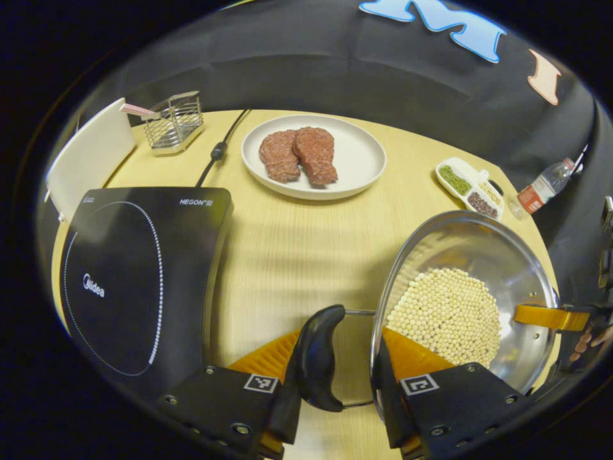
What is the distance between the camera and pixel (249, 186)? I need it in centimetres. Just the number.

25.5

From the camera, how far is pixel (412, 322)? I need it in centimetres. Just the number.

15.4

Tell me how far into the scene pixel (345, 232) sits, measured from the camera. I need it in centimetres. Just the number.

22.7

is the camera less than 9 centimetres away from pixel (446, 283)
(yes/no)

No.

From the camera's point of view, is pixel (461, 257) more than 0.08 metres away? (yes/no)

Yes.

